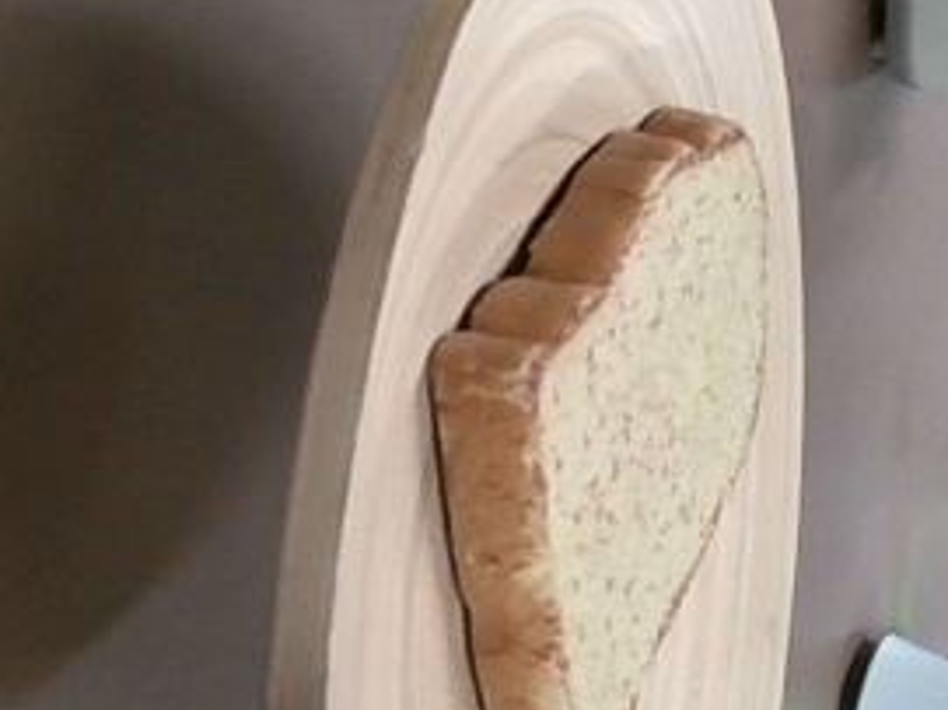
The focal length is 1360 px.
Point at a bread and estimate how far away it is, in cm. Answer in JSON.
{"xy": [592, 386], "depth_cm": 24.2}
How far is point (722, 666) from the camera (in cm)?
36.3
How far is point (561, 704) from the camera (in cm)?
25.7
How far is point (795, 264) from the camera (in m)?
0.36
